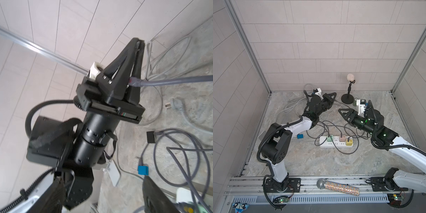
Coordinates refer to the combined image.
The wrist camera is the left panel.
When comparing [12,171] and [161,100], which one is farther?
[12,171]

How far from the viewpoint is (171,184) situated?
335 mm

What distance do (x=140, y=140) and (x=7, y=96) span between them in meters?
0.702

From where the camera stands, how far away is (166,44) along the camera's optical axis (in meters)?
0.534

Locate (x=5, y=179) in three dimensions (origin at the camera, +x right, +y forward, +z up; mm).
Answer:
(-493, 544, -330)

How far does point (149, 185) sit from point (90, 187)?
18.7cm

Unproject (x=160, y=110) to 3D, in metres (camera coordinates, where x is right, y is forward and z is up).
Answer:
(0.203, 0.456, -0.015)

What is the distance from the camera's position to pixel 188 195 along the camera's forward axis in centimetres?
27.0

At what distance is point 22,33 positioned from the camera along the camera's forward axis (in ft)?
2.091

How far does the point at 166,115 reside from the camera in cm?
43.0

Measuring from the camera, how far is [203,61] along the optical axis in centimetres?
37.9

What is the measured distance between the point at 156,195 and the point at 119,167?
1.781 ft

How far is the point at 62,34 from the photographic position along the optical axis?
59.6 cm

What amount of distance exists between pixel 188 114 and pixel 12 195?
0.820 m

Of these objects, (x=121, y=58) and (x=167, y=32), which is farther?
(x=167, y=32)

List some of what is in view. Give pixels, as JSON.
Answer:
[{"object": "thick grey cable", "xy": [195, 79]}]

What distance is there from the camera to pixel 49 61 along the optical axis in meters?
0.733

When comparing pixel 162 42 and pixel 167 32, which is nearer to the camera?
pixel 167 32
